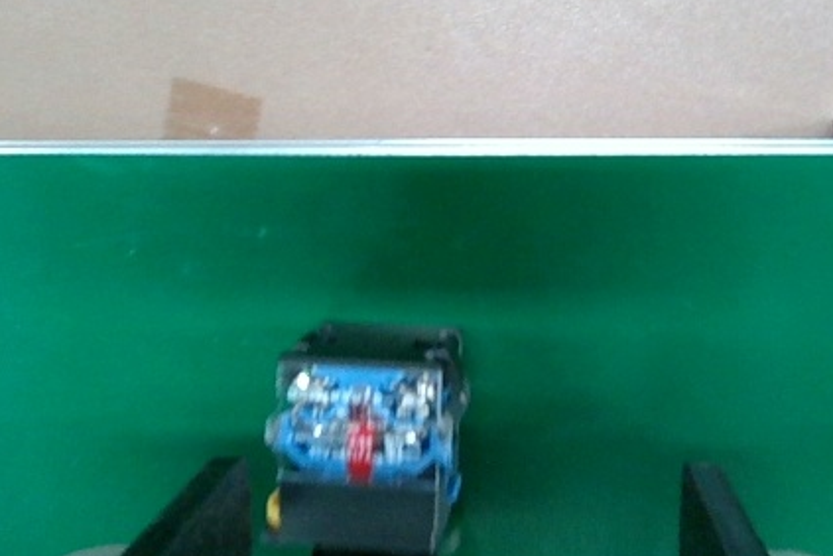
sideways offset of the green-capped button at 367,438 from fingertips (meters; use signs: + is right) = -0.018
